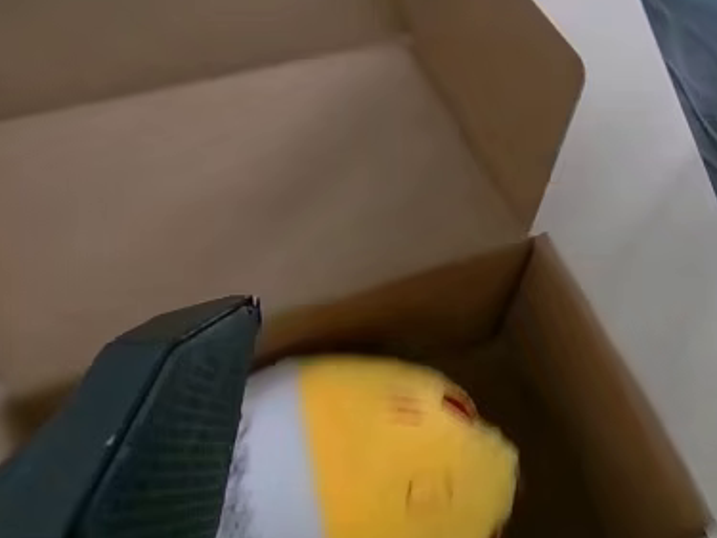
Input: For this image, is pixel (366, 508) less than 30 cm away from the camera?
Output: yes
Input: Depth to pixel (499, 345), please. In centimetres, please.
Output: 25.1
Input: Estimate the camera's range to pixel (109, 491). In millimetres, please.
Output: 63
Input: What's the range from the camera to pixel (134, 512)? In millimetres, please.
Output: 67
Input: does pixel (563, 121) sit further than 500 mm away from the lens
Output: no
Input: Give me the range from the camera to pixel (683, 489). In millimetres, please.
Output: 171
